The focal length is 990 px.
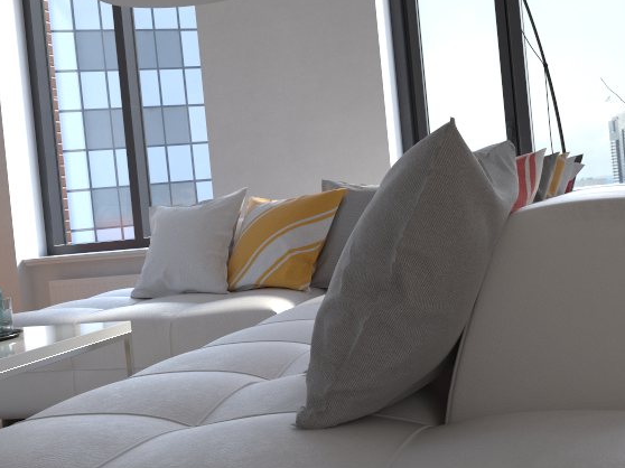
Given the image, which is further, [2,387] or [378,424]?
[2,387]

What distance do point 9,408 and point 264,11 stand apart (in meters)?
2.57

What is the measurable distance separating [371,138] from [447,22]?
0.85m

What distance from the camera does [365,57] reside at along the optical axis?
202 inches

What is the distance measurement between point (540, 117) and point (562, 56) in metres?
0.33

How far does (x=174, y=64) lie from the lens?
5957 millimetres

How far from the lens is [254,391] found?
6.01 ft

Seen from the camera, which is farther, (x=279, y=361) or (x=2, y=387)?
(x=2, y=387)

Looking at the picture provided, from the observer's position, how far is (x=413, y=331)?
143cm

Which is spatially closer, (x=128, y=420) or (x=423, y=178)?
(x=423, y=178)

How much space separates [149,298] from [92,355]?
0.73 metres

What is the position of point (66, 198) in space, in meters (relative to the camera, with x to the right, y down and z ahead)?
(-1.56, -0.22, 6.22)

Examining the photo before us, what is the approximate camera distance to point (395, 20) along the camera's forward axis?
5.42 metres

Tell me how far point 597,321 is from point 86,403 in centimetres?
93

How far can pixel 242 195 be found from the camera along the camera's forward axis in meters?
4.30

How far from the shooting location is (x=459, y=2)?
5445mm

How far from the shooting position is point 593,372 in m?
1.51

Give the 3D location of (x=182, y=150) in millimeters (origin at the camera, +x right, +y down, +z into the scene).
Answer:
(-790, -505, 5974)

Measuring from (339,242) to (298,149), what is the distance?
4.45 feet

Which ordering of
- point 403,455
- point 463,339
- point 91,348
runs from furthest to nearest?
1. point 91,348
2. point 463,339
3. point 403,455

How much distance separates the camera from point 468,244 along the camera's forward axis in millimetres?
1422

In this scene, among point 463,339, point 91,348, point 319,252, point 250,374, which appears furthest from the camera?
point 319,252

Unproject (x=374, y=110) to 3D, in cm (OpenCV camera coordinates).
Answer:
(32, -64, 514)
